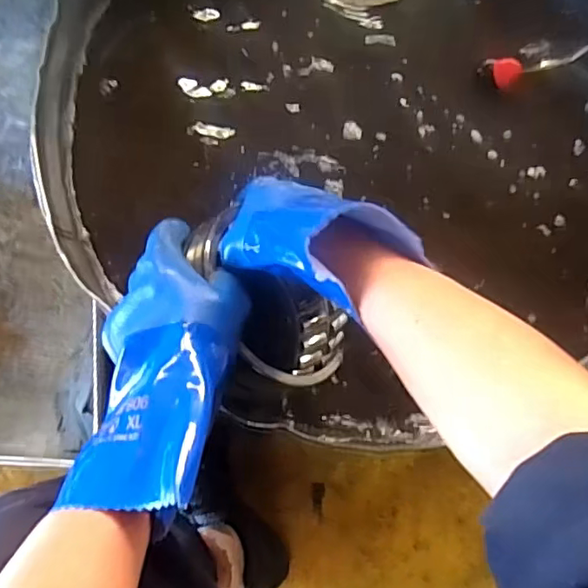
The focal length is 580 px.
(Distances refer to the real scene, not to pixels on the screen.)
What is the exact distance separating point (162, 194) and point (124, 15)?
0.19 metres

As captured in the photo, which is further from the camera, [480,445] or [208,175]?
[208,175]

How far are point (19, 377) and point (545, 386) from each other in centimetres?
64.3

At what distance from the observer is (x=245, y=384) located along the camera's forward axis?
499 mm

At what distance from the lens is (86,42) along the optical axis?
544 millimetres

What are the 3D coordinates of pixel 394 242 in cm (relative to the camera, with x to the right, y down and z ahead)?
(6.0, -3.1, 34.6)

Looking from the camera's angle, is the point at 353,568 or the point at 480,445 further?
the point at 353,568

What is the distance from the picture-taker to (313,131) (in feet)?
1.74

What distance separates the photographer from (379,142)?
20.65 inches

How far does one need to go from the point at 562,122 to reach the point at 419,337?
32.6 centimetres

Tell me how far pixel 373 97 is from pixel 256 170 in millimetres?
127

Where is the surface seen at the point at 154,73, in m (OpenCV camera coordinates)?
(-0.133, -0.211, 0.544)

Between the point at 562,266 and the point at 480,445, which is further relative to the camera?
the point at 562,266

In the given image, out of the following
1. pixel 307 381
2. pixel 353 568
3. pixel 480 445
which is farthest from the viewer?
pixel 353 568

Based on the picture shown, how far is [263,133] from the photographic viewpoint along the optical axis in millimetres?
532

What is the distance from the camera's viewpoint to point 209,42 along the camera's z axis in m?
0.55

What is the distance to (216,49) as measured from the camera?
545 mm

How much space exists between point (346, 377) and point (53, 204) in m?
0.29

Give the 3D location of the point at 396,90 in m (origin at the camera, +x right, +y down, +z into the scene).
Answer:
(0.095, -0.188, 0.528)

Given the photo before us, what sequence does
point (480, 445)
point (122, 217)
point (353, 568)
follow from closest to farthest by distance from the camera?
point (480, 445) → point (122, 217) → point (353, 568)

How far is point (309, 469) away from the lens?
78.8 centimetres

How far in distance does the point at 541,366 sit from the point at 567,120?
1.097 ft

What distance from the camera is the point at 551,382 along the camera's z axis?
0.27 meters
